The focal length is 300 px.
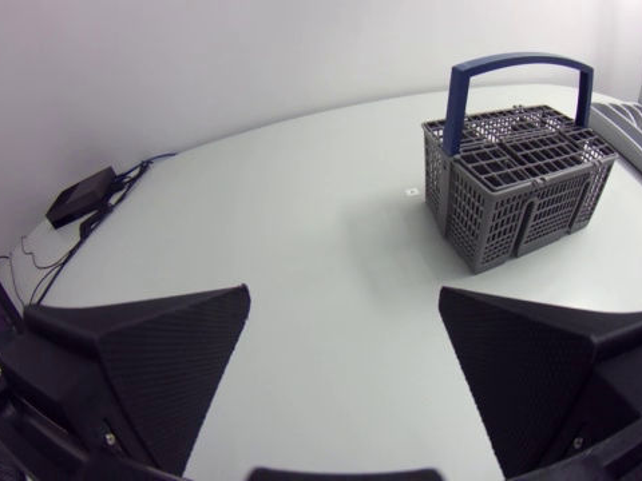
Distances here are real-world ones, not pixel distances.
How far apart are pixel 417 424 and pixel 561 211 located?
0.271 m

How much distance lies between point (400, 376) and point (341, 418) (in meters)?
0.067

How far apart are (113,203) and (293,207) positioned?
49.5 cm

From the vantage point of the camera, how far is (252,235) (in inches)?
16.91

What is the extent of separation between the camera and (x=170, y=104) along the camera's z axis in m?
0.627

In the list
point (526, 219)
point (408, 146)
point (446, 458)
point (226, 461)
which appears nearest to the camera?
point (446, 458)

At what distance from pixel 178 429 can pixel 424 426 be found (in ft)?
0.744

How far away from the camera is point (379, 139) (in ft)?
1.791

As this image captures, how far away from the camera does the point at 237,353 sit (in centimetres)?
30.4

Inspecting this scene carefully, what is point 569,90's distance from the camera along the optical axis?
23.87 inches

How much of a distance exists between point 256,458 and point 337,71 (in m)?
0.735

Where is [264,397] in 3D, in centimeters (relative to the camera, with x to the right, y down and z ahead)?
(-5.7, 15.4, 26.5)

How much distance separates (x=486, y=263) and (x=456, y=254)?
4.2cm

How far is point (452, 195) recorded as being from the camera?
29.8 cm

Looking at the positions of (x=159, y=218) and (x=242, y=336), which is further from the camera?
(x=159, y=218)

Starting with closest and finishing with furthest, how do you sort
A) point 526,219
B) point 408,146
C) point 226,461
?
1. point 226,461
2. point 526,219
3. point 408,146

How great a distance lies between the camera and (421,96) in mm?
657

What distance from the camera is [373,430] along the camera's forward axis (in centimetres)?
22.4

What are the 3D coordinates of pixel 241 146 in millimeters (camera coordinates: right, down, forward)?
(-182, -209, 645)

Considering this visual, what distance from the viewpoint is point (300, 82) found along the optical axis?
0.643m

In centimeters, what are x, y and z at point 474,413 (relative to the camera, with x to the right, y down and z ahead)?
(12.9, 15.5, 20.9)

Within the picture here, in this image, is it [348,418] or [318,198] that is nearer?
[348,418]

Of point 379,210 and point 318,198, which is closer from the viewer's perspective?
point 379,210
